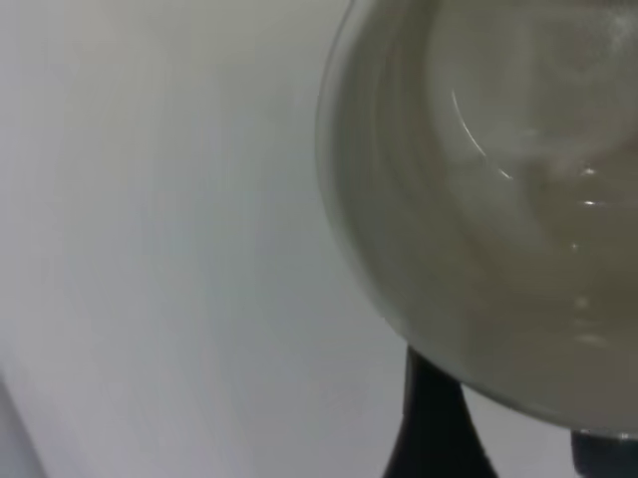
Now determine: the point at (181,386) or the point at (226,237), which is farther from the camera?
the point at (181,386)
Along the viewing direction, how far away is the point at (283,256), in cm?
23.8cm
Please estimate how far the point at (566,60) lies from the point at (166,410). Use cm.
24.1cm
